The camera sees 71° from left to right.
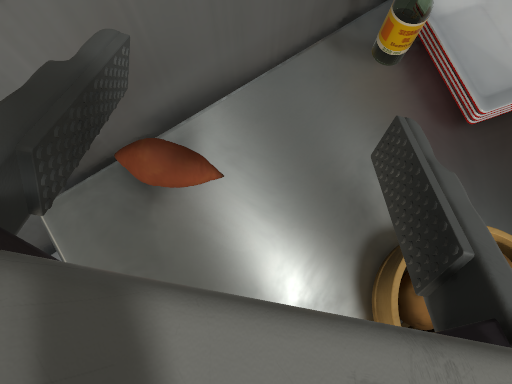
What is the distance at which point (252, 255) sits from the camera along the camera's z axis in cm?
48.6

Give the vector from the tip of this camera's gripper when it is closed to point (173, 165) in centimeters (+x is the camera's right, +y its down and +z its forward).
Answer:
(-11.0, 0.1, 32.0)

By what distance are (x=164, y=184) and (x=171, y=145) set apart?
0.053m

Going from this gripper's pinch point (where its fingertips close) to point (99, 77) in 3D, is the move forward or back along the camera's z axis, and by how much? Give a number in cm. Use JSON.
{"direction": "back", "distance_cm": 3.7}

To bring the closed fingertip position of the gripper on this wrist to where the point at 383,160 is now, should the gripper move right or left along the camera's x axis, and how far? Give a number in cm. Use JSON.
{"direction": "right", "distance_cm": 4.9}

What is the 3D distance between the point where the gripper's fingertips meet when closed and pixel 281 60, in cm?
51.0

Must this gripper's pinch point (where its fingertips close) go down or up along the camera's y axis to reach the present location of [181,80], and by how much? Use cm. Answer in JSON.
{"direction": "up", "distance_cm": 12.0}

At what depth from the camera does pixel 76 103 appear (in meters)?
0.093

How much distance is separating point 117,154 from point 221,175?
0.145m

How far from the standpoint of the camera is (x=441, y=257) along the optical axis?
0.324 ft

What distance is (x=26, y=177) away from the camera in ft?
0.263

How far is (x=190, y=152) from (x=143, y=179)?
0.236ft

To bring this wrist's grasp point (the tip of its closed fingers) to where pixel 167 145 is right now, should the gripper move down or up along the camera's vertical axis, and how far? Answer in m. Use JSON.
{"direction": "up", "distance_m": 0.026}

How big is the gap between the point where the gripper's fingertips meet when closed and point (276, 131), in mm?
398

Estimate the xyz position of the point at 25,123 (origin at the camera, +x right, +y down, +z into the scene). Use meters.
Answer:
(-0.051, -0.015, 0.079)

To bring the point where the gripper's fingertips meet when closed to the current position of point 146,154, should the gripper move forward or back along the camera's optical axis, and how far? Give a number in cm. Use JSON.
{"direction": "forward", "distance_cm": 31.9}

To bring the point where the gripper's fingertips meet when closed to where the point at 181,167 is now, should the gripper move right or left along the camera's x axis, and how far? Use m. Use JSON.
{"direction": "left", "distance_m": 0.100}

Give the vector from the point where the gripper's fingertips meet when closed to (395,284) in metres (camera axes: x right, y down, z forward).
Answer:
(0.156, 0.141, 0.265)

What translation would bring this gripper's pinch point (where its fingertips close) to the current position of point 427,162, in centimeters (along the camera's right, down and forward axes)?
(5.6, 2.6, -2.0)

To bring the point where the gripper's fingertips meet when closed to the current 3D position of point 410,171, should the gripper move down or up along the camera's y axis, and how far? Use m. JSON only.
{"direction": "down", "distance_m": 0.029}
